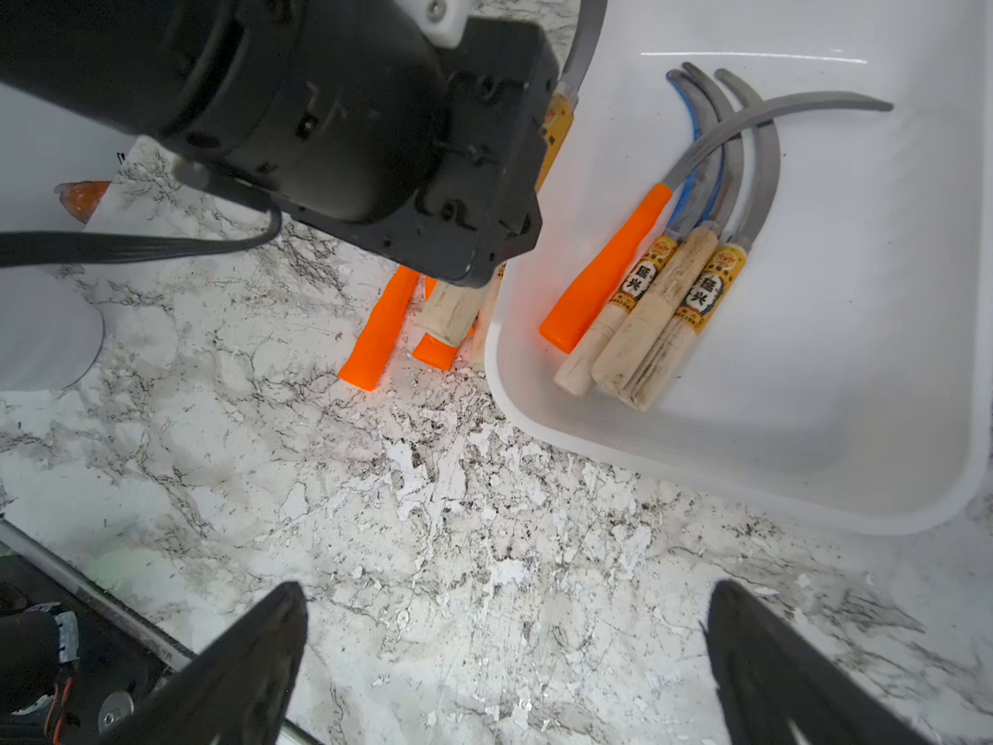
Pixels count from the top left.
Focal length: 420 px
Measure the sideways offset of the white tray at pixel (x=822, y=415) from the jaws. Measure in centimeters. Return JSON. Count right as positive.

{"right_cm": 20.9}

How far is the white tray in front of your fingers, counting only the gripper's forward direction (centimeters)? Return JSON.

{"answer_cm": 16.8}

